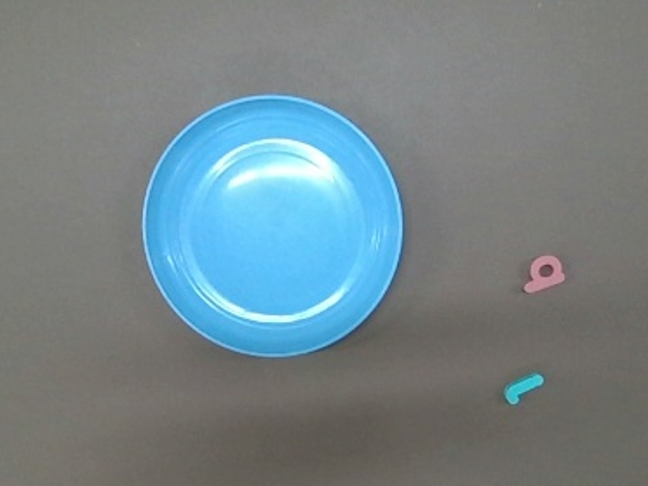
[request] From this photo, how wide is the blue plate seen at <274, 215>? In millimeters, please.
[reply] Around 196 mm, I'd say.
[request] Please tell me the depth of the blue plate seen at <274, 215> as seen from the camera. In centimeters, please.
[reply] 52.9 cm.
